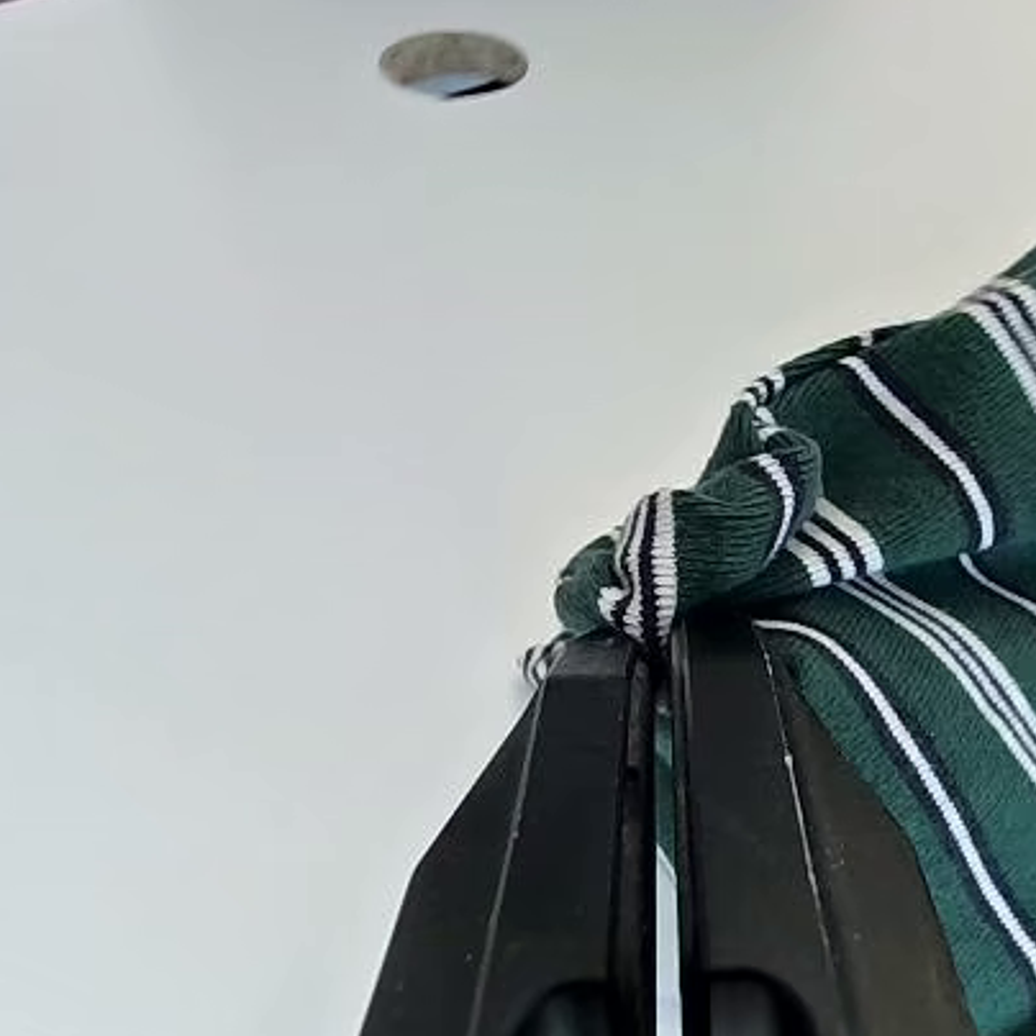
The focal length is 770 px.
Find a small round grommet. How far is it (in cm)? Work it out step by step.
Position in the image: (452, 60)
Edge pixels: (378, 66), (529, 66)
Size in pixels = 529 - 378 = 151 px
Physical size ≈ 6.0 cm
Distance = focal length × physical size / size in pixels = 770 × 6.0 / 151 = 30.6 cm
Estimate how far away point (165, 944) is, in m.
0.134
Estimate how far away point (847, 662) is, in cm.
10.4
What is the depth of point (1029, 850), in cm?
10.6
